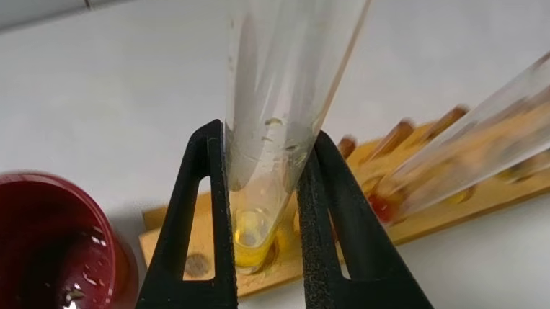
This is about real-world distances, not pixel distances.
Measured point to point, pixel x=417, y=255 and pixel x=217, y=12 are 21.0 cm apart.
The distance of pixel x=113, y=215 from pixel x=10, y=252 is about 6.7 cm.
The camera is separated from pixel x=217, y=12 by 33.3 cm.
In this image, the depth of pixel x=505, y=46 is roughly 34.6 cm.
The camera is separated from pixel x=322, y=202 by 10.4 cm.
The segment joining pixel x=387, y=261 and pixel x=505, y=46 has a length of 31.0 cm.
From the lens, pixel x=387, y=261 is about 8.7 cm away.
